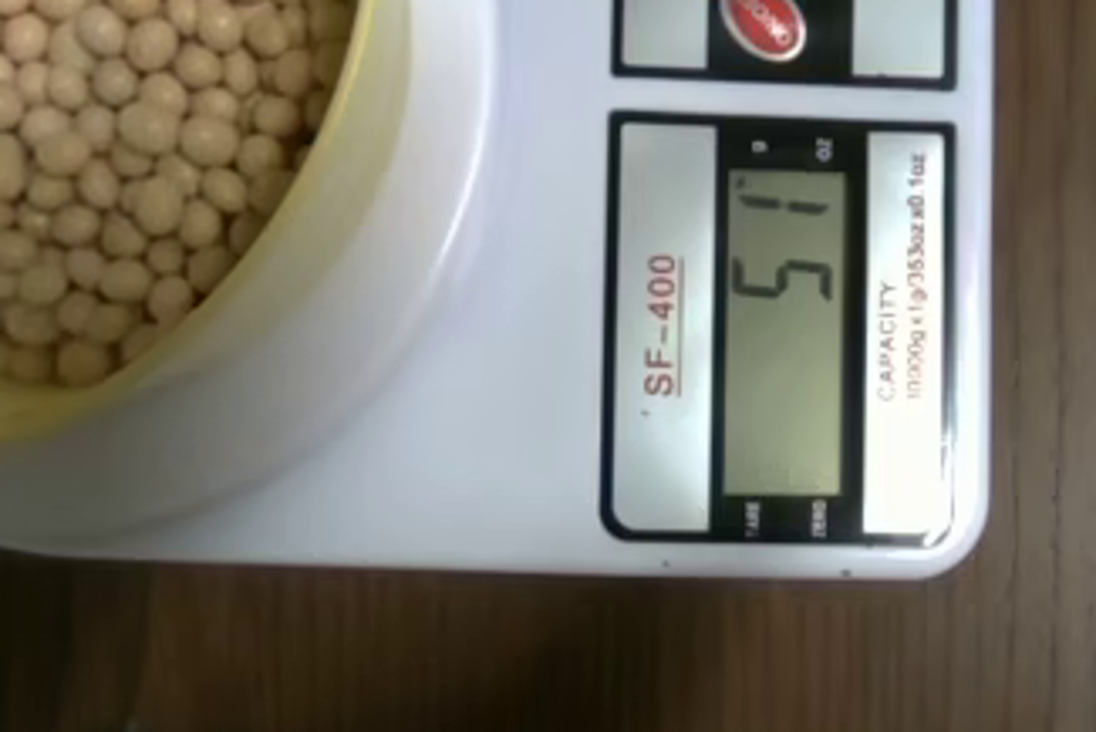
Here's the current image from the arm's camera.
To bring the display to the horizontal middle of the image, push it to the left.
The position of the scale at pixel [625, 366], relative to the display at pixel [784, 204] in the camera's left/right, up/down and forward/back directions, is 0.025 m left, 0.026 m down and 0.002 m back.
